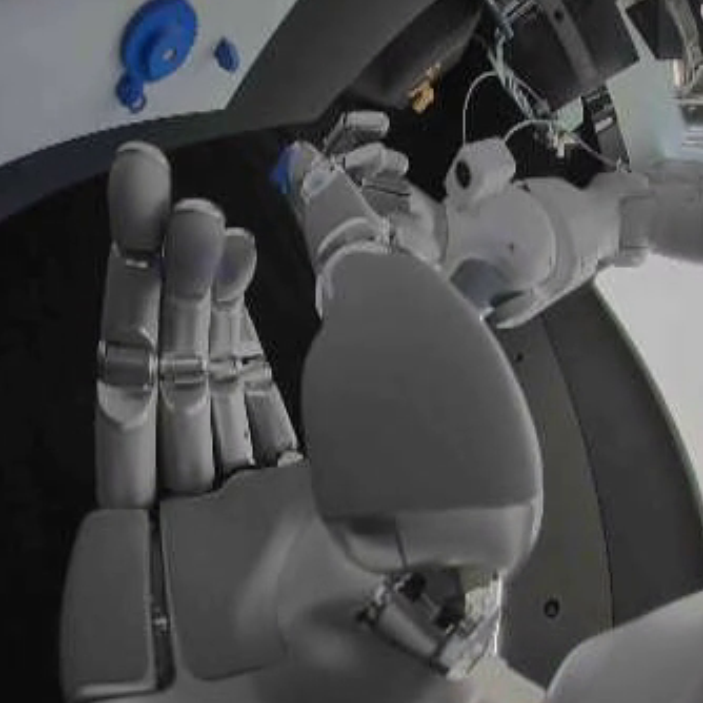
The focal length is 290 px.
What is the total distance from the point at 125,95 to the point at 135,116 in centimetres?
4.7

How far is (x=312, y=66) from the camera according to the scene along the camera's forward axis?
351mm

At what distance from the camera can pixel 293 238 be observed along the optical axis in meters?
1.041

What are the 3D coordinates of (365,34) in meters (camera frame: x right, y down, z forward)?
(0.043, -0.431, 0.365)

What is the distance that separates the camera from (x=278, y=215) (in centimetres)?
100.8

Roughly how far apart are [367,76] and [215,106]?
3.455ft

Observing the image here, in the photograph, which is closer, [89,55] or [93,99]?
[89,55]

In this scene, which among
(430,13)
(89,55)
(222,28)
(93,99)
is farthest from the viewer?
(430,13)

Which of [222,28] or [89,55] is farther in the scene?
[222,28]

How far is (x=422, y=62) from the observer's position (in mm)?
984

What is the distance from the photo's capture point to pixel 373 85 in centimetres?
103.6

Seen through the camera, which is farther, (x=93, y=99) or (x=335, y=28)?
(x=335, y=28)

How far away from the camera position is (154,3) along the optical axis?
8.8 cm

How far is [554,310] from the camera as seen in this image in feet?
6.115

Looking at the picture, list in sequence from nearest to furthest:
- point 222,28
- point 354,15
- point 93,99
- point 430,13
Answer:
1. point 93,99
2. point 222,28
3. point 354,15
4. point 430,13

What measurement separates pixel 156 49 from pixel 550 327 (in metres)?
2.375

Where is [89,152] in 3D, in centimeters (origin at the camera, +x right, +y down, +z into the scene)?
(-22.2, -13.1, 14.7)

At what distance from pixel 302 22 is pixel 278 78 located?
0.094 m

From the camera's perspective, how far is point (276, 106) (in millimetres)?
387

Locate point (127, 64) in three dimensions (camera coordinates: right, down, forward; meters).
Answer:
(-0.141, -0.147, 0.104)

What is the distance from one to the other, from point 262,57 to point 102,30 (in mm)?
212

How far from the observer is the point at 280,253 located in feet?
3.196

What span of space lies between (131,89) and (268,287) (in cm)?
77.5
